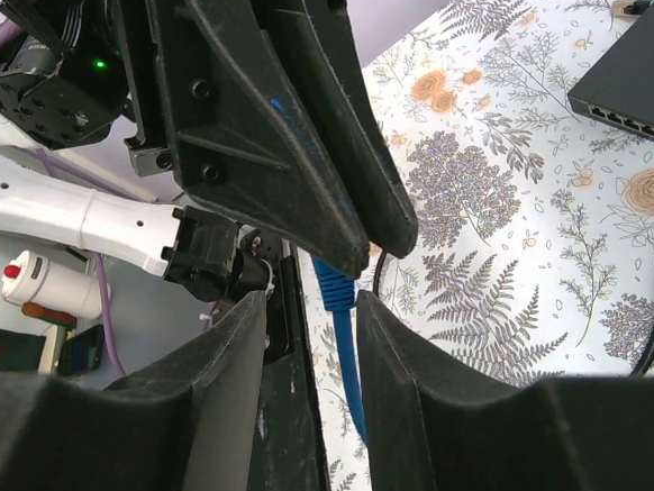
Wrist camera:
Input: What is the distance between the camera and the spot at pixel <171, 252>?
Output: 43.7 centimeters
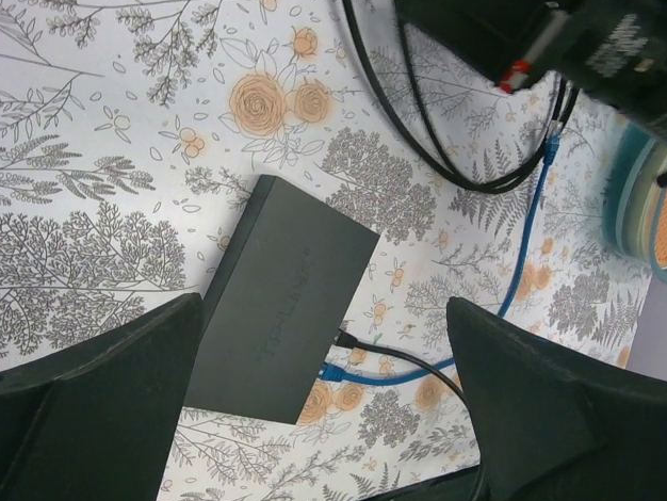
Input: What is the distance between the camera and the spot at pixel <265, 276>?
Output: 27.5 centimeters
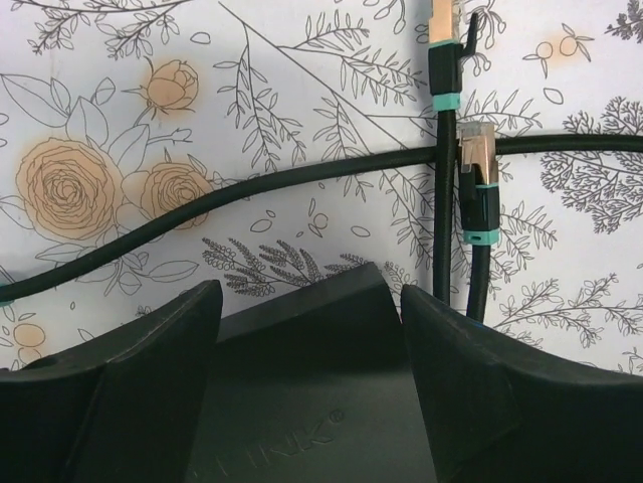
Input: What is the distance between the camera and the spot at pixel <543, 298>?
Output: 16.9 centimeters
